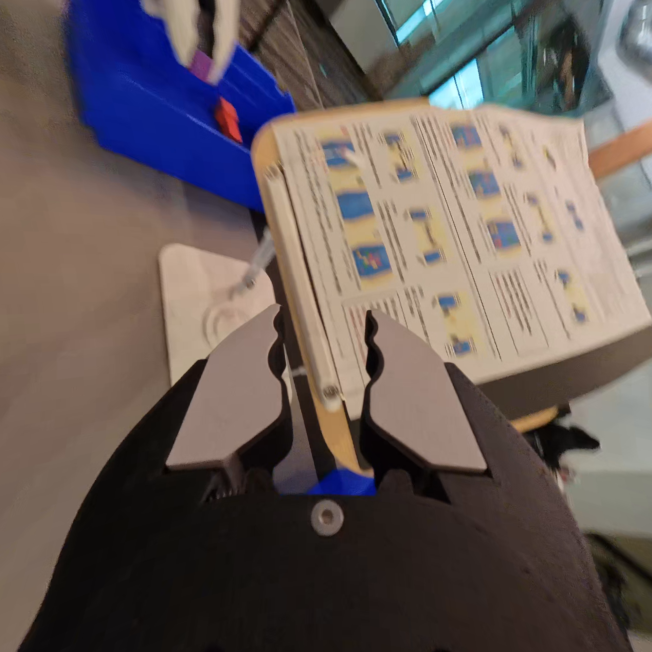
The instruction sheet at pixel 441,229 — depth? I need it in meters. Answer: It's 0.267 meters away.
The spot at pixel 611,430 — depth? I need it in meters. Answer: It's 3.287 meters away.
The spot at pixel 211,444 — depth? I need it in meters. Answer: It's 0.067 meters away.
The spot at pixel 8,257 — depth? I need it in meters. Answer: It's 0.224 meters away.
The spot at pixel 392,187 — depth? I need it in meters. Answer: It's 0.270 meters away.
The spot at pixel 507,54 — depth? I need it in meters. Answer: It's 4.230 meters away.
